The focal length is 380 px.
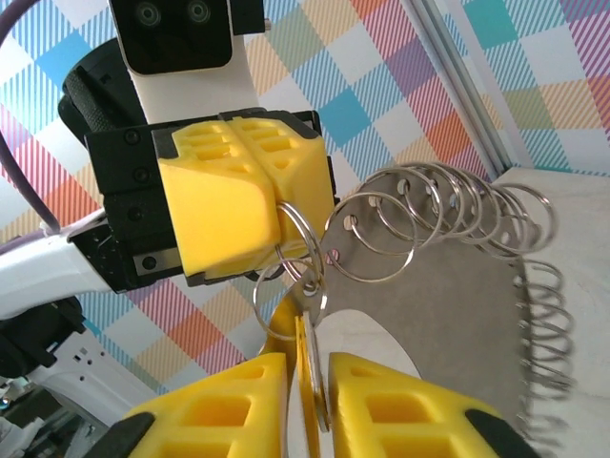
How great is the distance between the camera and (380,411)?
0.072 meters

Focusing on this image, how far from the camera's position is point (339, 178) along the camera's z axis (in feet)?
2.590

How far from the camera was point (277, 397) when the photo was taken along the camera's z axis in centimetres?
7.0

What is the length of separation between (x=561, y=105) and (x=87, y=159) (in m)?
0.836

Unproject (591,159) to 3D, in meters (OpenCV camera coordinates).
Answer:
(0.505, -0.122, 0.644)

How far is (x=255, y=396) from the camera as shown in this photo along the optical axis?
70mm

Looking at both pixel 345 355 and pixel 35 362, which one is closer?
pixel 345 355

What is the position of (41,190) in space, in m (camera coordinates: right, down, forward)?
(-0.471, -0.073, 0.675)

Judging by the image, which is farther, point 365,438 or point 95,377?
point 95,377

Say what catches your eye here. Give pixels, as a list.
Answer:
- flat grey metal crescent [448,324]
- small ring [286,286]
- key [312,382]

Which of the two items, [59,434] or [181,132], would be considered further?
[59,434]

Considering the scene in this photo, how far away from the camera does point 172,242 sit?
0.535 feet

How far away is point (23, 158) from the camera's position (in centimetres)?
65.7

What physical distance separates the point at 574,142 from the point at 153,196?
0.747 metres

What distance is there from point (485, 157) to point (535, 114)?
173mm

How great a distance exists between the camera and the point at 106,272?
0.272 metres

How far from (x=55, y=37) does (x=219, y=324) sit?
60.6 cm

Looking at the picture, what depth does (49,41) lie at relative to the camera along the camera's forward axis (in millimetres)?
624
